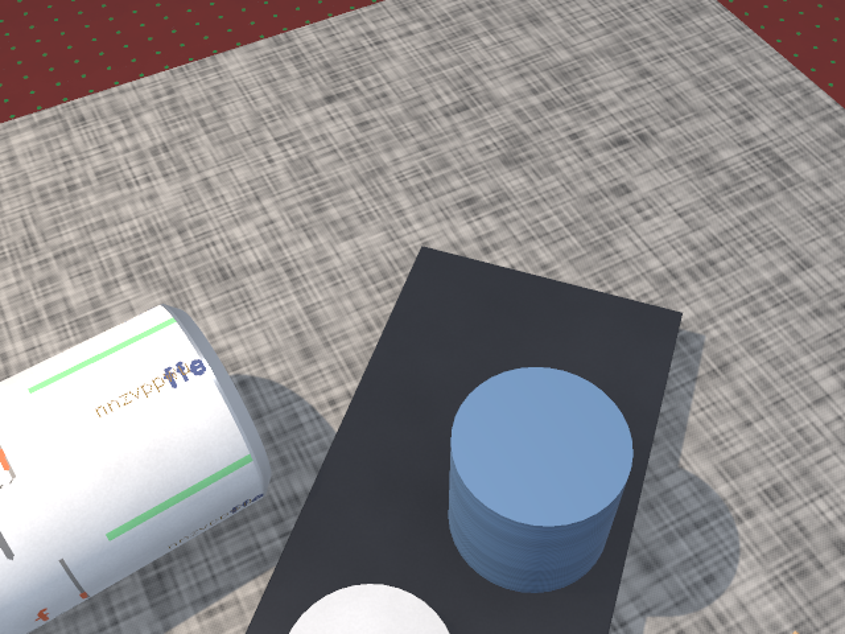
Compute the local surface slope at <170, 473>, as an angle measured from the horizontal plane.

54 degrees.

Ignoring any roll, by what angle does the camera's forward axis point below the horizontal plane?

53 degrees.

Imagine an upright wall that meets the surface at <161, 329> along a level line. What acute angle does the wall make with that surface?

76 degrees.

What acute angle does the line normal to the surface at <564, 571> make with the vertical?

90 degrees.

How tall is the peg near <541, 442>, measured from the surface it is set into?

44 mm.

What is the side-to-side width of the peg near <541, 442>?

48 mm.

